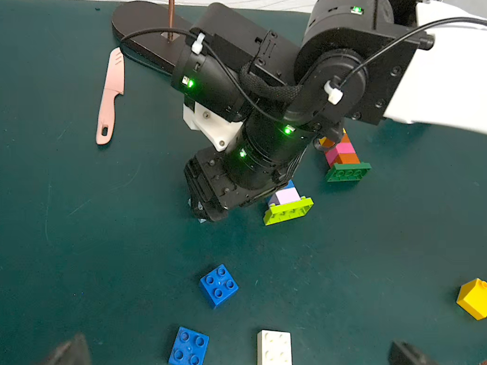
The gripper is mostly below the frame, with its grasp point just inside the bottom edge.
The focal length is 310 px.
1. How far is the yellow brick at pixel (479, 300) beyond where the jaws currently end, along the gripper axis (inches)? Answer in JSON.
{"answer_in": 9.2}
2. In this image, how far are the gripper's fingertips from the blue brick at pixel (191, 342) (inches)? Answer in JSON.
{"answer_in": 9.6}
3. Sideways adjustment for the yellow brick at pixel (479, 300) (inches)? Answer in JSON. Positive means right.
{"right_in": 12.2}
